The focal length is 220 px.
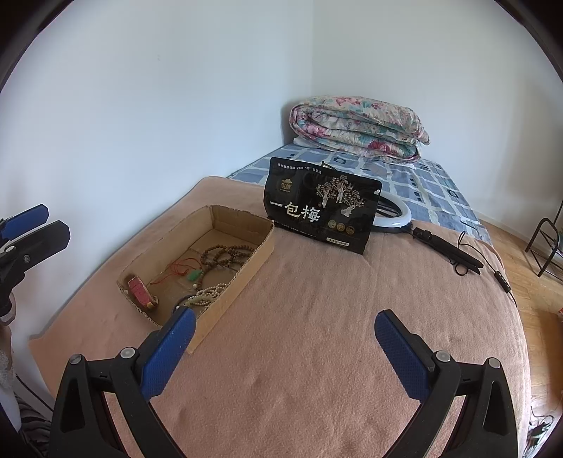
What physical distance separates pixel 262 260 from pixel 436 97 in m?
1.609

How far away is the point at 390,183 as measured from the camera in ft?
2.540

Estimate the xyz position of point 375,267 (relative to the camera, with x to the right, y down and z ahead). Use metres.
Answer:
(0.180, 0.044, 0.393)

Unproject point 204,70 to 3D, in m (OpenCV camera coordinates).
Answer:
(-0.240, -0.532, 0.470)

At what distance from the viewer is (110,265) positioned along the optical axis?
1.211 ft

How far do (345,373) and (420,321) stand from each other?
6.30 inches

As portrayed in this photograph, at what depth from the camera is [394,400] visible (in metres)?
0.199

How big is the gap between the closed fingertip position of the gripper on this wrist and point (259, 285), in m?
0.233

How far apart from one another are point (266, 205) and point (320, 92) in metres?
1.317

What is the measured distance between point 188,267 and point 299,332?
0.233 metres

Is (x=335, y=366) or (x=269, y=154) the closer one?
(x=335, y=366)

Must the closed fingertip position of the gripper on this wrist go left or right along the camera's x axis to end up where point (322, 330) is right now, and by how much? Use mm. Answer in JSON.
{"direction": "right", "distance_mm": 55}

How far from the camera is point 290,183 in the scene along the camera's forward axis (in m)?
0.434

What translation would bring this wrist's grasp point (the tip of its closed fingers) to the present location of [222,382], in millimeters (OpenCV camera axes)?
(-78, 139, 99)

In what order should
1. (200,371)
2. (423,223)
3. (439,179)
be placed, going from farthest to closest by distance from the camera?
(439,179), (423,223), (200,371)

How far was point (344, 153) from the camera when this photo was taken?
3.427 ft

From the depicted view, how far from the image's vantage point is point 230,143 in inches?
28.97

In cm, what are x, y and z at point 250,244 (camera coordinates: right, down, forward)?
(-6.6, 0.0, 43.2)

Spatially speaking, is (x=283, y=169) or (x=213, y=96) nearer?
(x=283, y=169)

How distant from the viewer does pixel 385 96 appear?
1.110 meters

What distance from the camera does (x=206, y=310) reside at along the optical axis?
9.73 inches

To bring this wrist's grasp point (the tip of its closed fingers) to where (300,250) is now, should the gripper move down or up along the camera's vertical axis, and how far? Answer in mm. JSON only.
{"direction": "up", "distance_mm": 25}

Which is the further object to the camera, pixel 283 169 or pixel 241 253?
pixel 283 169

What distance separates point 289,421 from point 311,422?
2.7 cm

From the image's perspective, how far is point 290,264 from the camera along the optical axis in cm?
39.8

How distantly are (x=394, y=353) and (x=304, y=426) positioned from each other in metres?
0.193

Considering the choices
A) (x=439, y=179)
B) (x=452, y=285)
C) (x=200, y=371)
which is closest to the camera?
(x=200, y=371)
